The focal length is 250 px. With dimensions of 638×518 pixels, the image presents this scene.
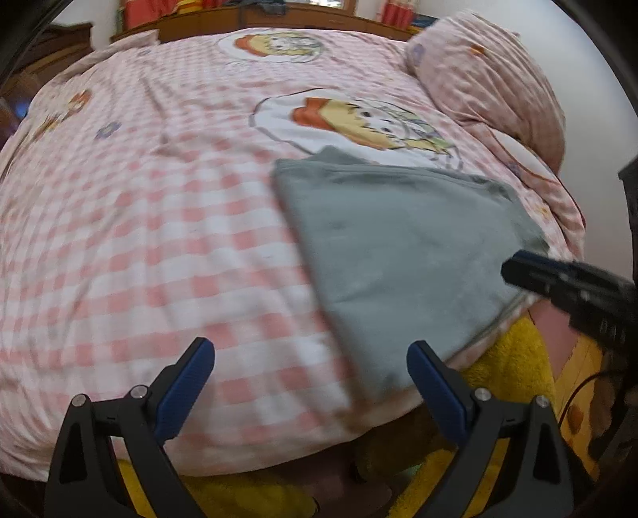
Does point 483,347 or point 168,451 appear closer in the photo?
point 168,451

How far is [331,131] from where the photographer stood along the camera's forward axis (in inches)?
11.32

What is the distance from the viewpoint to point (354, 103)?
0.353 meters

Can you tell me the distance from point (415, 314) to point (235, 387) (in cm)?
12.9

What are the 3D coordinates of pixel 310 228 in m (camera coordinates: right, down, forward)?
(0.000, -0.032, 0.181)

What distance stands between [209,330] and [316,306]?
7.0 cm

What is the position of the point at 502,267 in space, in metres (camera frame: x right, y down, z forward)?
(0.132, -0.003, 0.129)

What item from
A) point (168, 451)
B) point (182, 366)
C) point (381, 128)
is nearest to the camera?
point (182, 366)

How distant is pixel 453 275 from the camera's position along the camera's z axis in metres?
0.181

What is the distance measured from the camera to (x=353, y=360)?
0.140m

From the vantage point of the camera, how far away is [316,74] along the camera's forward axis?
460mm

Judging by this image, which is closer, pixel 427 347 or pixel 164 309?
pixel 427 347

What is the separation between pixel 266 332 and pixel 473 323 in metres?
0.158

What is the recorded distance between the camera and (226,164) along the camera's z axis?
0.715 feet

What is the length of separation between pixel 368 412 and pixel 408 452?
0.261 meters

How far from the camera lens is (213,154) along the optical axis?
226 millimetres

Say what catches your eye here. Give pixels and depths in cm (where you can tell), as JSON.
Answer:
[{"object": "bunched pink duvet", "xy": [489, 92]}, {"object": "pink checked bed cover", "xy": [158, 239], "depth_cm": 16.2}, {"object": "wooden headboard", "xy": [278, 19]}, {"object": "grey pants", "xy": [398, 247], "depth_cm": 18.5}]

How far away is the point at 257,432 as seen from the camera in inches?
4.96
